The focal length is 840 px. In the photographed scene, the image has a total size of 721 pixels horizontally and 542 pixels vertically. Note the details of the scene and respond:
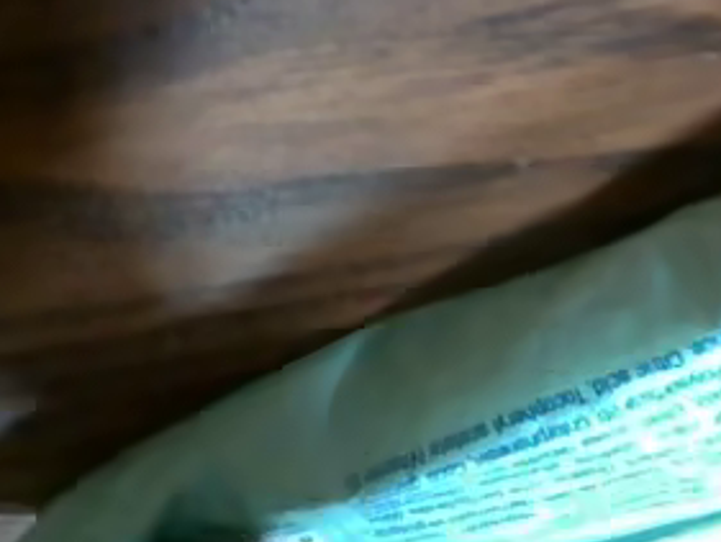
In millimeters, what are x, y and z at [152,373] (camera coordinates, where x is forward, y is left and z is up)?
(86, 22, -11)

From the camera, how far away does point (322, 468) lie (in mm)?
82

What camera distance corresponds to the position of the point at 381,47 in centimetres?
7.3

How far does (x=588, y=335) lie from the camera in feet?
0.272

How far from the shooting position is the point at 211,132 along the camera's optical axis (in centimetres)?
7.2

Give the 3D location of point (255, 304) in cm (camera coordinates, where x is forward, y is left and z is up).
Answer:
(8.5, 1.1, -0.3)

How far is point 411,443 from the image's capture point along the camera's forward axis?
82 millimetres

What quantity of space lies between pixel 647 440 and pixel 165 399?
48mm

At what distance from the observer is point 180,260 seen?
79 millimetres

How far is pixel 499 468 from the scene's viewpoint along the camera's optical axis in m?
0.083

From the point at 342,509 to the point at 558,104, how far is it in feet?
0.144

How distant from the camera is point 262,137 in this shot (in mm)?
74

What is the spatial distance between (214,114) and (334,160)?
0.042 ft

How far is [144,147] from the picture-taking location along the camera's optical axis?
7.1cm

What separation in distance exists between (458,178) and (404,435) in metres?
0.025

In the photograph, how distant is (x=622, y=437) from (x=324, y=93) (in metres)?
0.043

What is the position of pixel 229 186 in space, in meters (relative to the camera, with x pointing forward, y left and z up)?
(0.076, 0.012, 0.008)
